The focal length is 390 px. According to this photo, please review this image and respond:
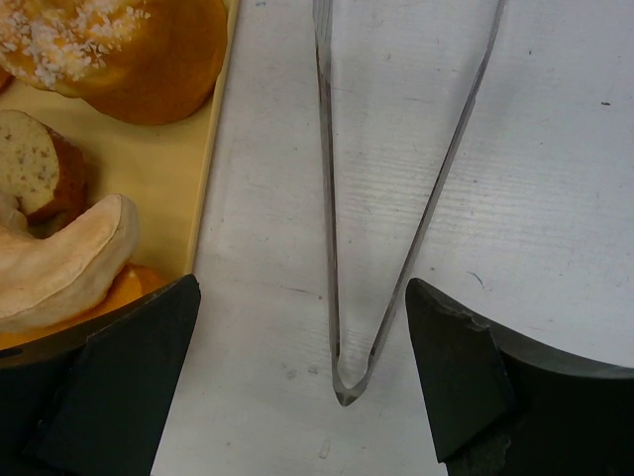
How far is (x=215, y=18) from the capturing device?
237 millimetres

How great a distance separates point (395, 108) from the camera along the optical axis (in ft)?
0.80

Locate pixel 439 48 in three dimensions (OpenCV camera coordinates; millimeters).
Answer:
(75, -121, 238)

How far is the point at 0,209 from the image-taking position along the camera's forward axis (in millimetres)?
222

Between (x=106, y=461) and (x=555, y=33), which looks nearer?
(x=106, y=461)

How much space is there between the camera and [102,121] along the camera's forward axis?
0.930 ft

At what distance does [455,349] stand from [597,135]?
0.20 meters

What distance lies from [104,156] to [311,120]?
157 millimetres

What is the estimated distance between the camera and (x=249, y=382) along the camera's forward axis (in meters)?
0.26

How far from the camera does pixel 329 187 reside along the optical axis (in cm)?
25.2

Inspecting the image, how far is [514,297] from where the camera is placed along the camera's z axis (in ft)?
0.75

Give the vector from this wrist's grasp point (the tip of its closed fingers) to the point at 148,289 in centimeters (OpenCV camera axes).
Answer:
(-8.5, 0.8, 5.8)

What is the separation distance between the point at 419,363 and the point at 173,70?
204 mm

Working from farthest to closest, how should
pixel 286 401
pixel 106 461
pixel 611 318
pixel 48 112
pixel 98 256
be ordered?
pixel 48 112
pixel 286 401
pixel 611 318
pixel 98 256
pixel 106 461

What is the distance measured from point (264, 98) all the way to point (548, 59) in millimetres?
175

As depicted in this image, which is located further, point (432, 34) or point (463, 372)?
point (432, 34)

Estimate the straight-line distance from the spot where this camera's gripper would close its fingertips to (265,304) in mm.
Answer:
118

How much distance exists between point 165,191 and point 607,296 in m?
0.29

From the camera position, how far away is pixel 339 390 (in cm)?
25.1

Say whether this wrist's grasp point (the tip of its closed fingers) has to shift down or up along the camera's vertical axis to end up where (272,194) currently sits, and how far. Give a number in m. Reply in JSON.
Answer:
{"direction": "up", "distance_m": 0.049}

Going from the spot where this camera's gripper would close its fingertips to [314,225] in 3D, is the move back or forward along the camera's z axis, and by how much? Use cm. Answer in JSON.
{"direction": "forward", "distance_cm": 10.5}

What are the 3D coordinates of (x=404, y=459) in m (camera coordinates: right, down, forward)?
(0.055, 0.136, 0.243)

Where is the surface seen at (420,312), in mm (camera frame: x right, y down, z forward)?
(35, 23, 131)

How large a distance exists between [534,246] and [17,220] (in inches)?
12.06

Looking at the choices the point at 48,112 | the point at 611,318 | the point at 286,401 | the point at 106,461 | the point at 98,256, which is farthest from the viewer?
the point at 48,112

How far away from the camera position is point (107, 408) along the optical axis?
88 millimetres

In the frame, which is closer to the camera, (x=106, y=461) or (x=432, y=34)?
(x=106, y=461)
